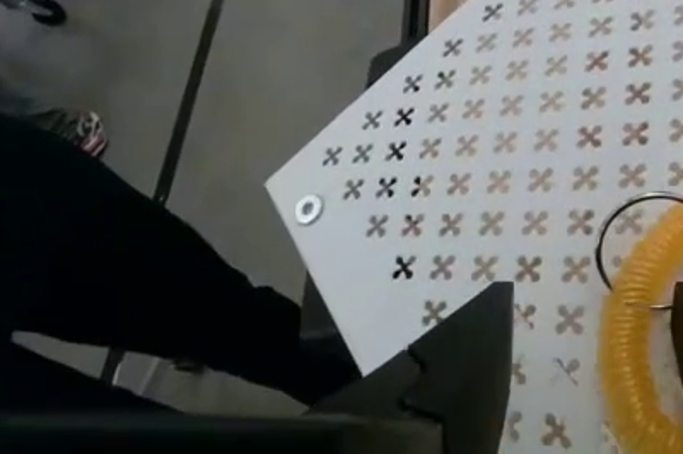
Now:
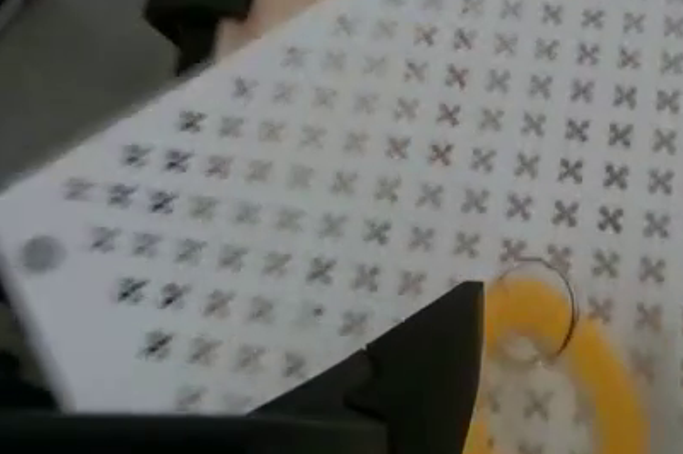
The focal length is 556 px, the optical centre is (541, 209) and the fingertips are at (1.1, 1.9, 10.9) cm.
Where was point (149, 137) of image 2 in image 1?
[378, 104]
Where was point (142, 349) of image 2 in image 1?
[392, 273]
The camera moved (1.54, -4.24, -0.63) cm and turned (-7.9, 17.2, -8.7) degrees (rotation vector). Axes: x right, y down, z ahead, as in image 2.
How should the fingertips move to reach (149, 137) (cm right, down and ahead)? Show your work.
Same point in image 1: (378, 104)
Lens distortion: small
With the camera's turn undone = (378, 104) rotated by (7.9, -17.2, 8.7) degrees = (190, -44)
Parallax in y = -44 - 137 = -181 px
Pixels from centre = -44 - 209 = -253 px
Depth = (focal length * move down - pixels from centre * move ahead) / parallax = (556 * (-4.24) - (-253) * (-0.63)) / (-181) = (-2357.44 - 159.39) / (-181) = -2516.83 / (-181) = 13.9 cm
Right of the camera = (x - centre x) * depth / focal length = (149 - 541) * 13.9 / 556 = -9.8 cm
Down from the camera = (y - centre y) * depth / focal length = (137 - 209) * 13.9 / 556 = -1.8 cm
Offset = (right, down, depth) - fingertips = (-9.8, -1.8, 13.9) - (1.1, 1.9, 10.9) = (-10.9, -3.7, 3.0) cm
Would closing now pinch that exact spot? no
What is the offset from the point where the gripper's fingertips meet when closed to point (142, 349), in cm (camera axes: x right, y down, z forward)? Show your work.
Same point in image 1: (392, 273)
Lens distortion: small
With the camera's turn undone = (392, 273) rotated by (7.9, -17.2, 8.7) degrees = (189, 159)
Parallax in y = 159 - 349 = -190 px
Pixels from centre = 159 - 209 = -50 px
Depth = (focal length * move down - pixels from centre * move ahead) / parallax = (556 * (-4.24) - (-50) * (-0.63)) / (-190) = (-2357.44 - 31.5) / (-190) = -2388.94 / (-190) = 12.6 cm
Right of the camera ~ -9.2 cm
Down from the camera ~ 3.2 cm
Offset = (right, down, depth) - fingertips = (-9.2, 3.2, 12.6) - (1.1, 1.9, 10.9) = (-10.3, 1.3, 1.7) cm
Would closing now pinch that exact spot? no
